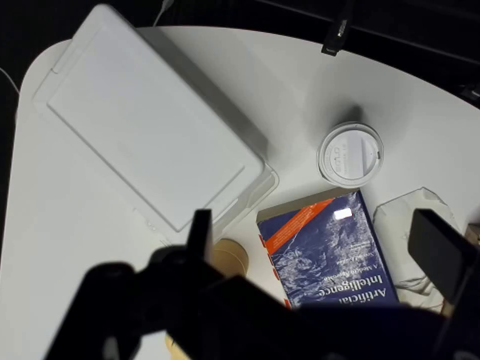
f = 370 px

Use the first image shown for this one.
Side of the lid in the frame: right.
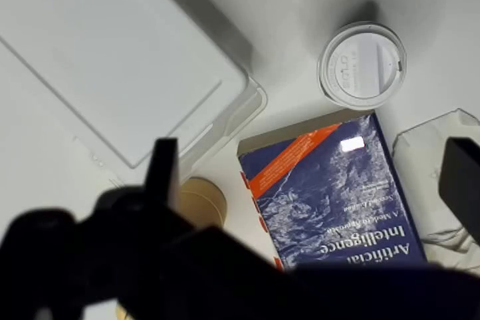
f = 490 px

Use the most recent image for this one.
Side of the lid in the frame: right.
